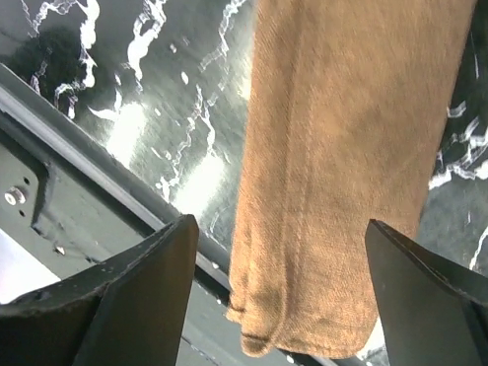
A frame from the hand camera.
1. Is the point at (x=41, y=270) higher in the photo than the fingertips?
no
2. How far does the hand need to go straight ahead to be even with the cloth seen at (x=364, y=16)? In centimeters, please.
4.5 centimeters
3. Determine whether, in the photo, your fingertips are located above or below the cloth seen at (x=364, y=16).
below
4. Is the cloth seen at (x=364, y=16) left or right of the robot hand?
right
